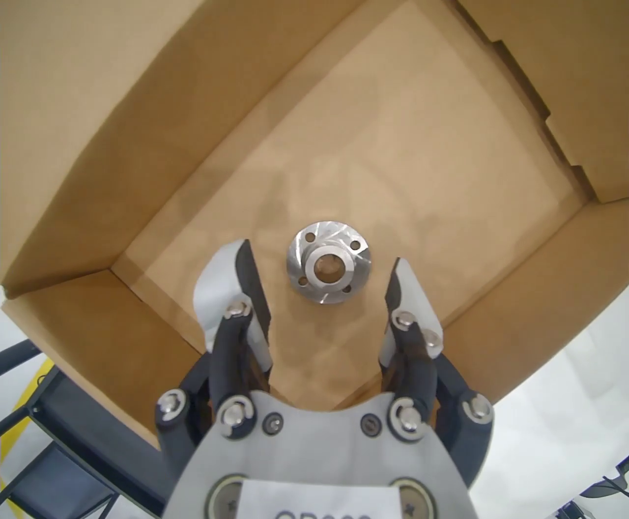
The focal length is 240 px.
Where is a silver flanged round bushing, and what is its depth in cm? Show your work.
Position in the image: (328, 260)
Endpoints: (287, 262), (370, 262)
Span in the image = 370 − 287 = 83 px
True span ≈ 5.7 cm
Distance = focal length × true span / span in the image = 240 × 5.7 / 83 = 16.5 cm
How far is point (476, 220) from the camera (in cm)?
15.8
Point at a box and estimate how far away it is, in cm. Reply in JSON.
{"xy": [162, 132], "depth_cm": 10.6}
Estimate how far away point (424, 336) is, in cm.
8.8
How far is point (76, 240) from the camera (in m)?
0.11
